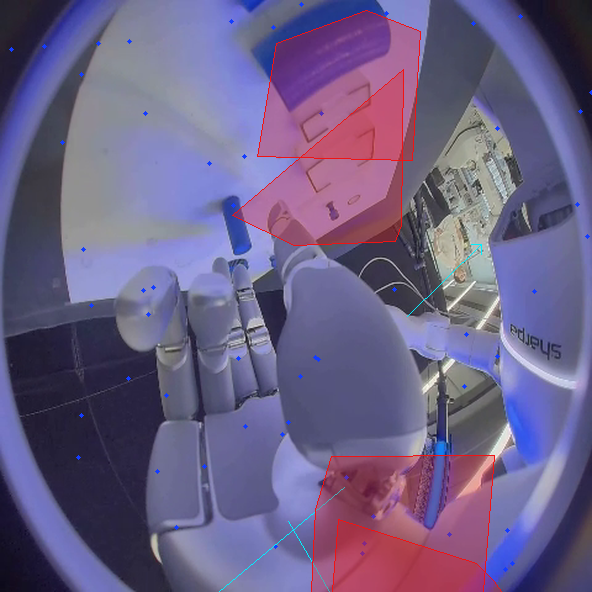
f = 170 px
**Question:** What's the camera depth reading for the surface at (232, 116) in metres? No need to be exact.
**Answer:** Its depth is about 0.08 metres.

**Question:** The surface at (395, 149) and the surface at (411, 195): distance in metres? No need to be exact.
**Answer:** Somewhere around 0.30 metres.

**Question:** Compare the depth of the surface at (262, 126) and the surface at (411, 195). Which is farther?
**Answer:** That would be the surface at (411, 195).

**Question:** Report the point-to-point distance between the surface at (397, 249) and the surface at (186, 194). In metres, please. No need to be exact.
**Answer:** Just about 0.81 metres.

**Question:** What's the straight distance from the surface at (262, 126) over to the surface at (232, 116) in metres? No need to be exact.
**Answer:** My estimate is 0.02 metres.

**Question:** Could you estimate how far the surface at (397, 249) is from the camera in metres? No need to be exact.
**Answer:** That's 0.66 metres.

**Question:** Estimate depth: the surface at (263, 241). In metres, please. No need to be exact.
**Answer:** Looks like 0.25 metres.

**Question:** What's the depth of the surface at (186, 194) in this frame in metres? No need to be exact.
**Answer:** 0.11 metres from the camera.

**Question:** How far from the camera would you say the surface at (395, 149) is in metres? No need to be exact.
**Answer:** It's about 0.16 metres away.

